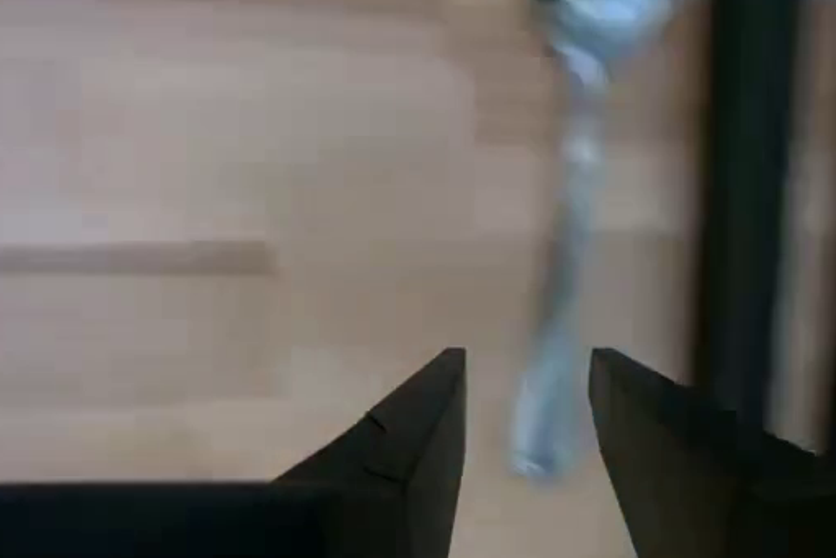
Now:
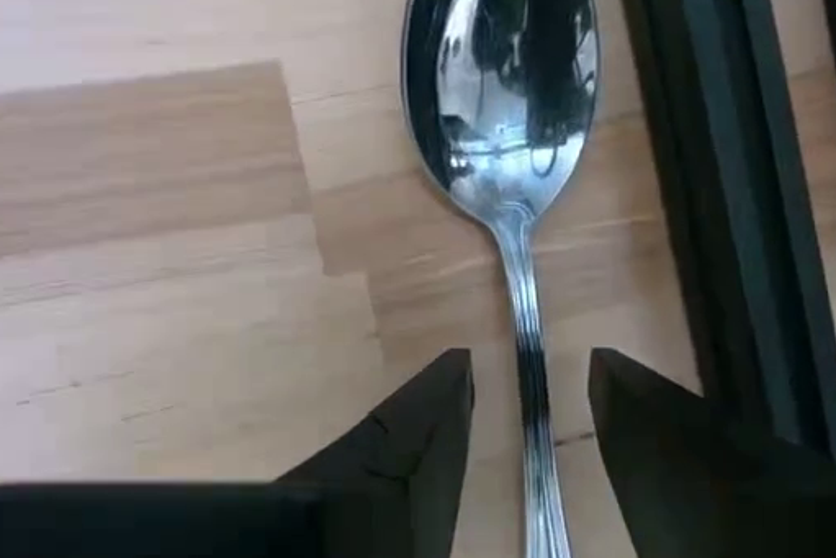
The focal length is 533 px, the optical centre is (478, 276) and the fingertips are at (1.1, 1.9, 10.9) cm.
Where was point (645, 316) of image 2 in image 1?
[677, 162]
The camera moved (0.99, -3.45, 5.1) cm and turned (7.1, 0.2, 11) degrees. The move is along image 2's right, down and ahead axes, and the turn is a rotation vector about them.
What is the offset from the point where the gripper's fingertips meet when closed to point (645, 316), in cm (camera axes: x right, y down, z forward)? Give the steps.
Same point in image 1: (677, 162)
Lens distortion: small
Without the rotation = (677, 162) rotated by (-7.1, -0.2, -11) degrees = (652, 195)
Parallax in y = 195 - 316 = -121 px
Pixels from centre = 195 - 276 = -81 px
Depth = (focal length * move down - pixels from centre * move ahead) / parallax = (533 * (-3.45) - (-81) * 5.1) / (-121) = (-1838.85 - (-413.1)) / (-121) = -1425.75 / (-121) = 11.8 cm
Right of the camera = (x - centre x) * depth / focal length = (645 - 478) * 11.8 / 533 = 3.7 cm
Down from the camera = (y - centre y) * depth / focal length = (316 - 276) * 11.8 / 533 = 0.9 cm
Offset = (right, down, depth) - fingertips = (3.7, 0.9, 11.8) - (1.1, 1.9, 10.9) = (2.6, -1.0, 0.9) cm
Between the fingers? maybe
